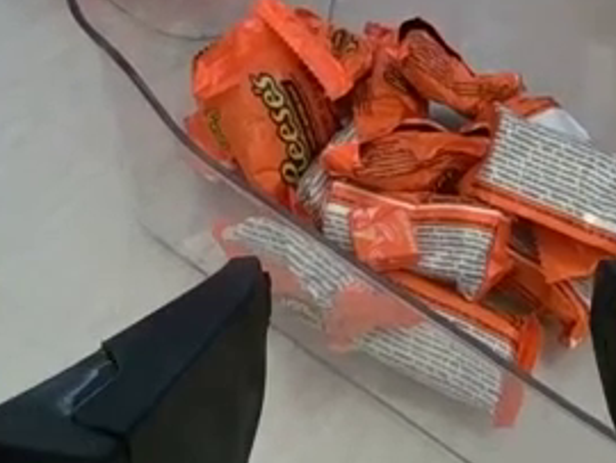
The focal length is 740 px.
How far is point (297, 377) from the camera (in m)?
0.257
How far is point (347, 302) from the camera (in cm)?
22.4
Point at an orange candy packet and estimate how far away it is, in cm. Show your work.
Position in the image: (439, 76)
Edge pixels: (400, 45), (497, 101)
Size in pixels = √((497 - 400)² + (101 - 45)²) = 112 px
Physical size ≈ 4.6 cm
Depth = focal length · physical size / size in pixels = 740 · 4.6 / 112 = 30.4 cm
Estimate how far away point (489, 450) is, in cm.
25.0
